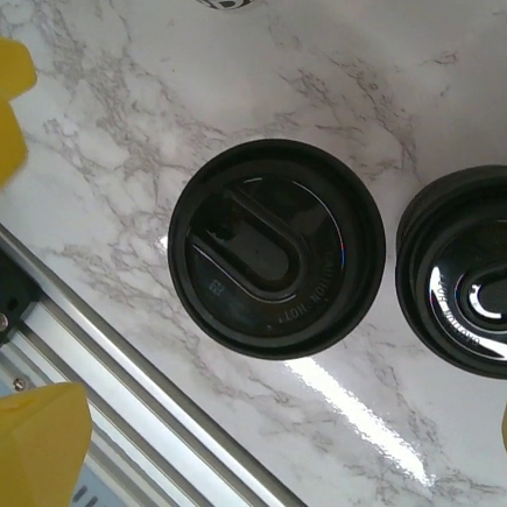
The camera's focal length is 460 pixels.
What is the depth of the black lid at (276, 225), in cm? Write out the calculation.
Real size ~ 8.6 cm
Opposite edges: (276, 140), (276, 358)
Size in pixels = 358 - 140 = 218 px
Depth = focal length * real size / size in pixels = 460 * 8.6 / 218 = 18.1 cm
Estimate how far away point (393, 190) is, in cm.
27.9
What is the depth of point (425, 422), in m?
0.287
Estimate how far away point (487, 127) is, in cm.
26.6
